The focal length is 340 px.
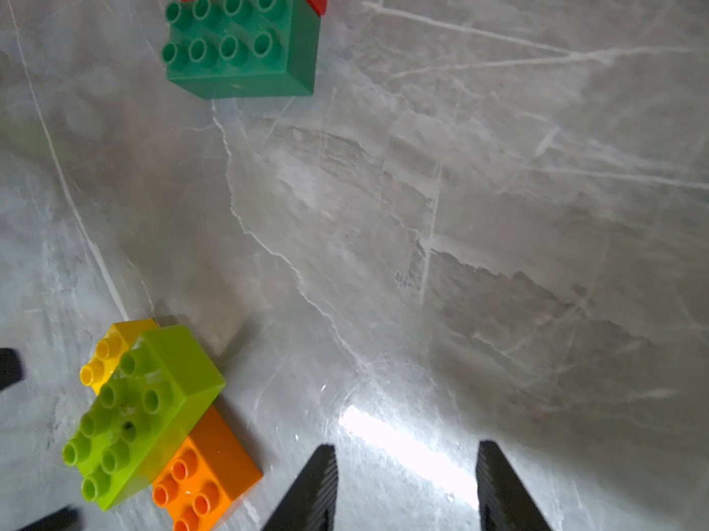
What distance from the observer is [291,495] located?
7.9cm

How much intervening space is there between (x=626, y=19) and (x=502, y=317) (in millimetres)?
101

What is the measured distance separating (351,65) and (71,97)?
181 millimetres

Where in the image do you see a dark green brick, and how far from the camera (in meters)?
[240,42], 0.144 meters

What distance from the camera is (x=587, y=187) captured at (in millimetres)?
108

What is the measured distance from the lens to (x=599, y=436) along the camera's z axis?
105mm

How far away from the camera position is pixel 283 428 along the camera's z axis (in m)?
0.160

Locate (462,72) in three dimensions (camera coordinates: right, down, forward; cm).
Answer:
(4.1, -6.8, 12.7)

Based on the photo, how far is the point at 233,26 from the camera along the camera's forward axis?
0.151 metres

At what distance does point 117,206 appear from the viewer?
0.684 feet

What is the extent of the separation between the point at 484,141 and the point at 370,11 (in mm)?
72

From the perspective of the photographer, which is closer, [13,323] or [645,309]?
[645,309]

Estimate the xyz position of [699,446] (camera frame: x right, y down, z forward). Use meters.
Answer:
(0.107, 0.053, 0.093)

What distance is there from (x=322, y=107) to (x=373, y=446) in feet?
0.444

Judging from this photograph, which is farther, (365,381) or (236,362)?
(236,362)

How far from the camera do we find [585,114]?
10.8cm

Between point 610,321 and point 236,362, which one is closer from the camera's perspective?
point 610,321

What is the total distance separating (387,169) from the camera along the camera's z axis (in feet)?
0.458
